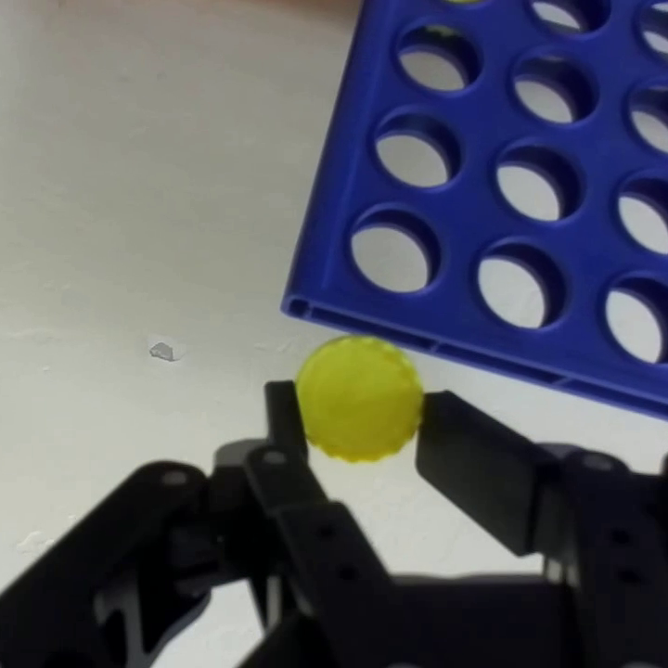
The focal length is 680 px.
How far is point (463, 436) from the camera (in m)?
0.139
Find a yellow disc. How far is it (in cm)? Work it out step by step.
Position in the image: (360, 393)
Edges: (348, 336), (373, 461)
Size in pixels = sqrt((373 - 348)^2 + (461 - 336)^2) = 127 px
True size ≈ 3.0 cm
Depth = focal length * true size / size in pixels = 680 * 3.0 / 127 = 16.1 cm
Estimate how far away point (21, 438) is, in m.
0.337
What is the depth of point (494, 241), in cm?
18.6
